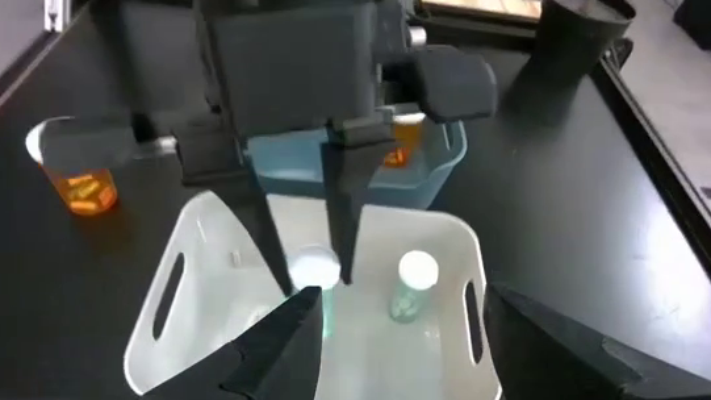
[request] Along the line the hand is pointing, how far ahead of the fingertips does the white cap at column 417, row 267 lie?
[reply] 15.9 centimeters
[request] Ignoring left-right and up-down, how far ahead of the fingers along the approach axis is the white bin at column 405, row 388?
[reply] 13.9 centimeters
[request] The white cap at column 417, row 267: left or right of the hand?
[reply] right
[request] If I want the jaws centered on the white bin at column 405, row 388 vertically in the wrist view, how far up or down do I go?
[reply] down 14.7 centimeters
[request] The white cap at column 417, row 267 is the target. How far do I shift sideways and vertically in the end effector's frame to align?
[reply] right 1.8 centimeters, down 6.5 centimeters
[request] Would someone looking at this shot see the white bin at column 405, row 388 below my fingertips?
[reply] yes
